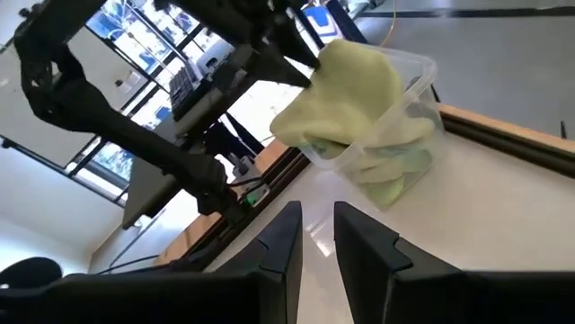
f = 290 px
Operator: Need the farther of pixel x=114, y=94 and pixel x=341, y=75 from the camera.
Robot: pixel x=114, y=94
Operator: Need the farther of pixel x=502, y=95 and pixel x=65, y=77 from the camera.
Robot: pixel x=502, y=95
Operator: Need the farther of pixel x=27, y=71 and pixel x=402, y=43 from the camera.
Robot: pixel x=402, y=43
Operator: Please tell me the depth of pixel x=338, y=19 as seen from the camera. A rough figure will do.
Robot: 2.4 meters
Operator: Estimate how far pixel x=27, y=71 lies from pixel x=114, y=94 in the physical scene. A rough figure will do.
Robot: 2.9 meters
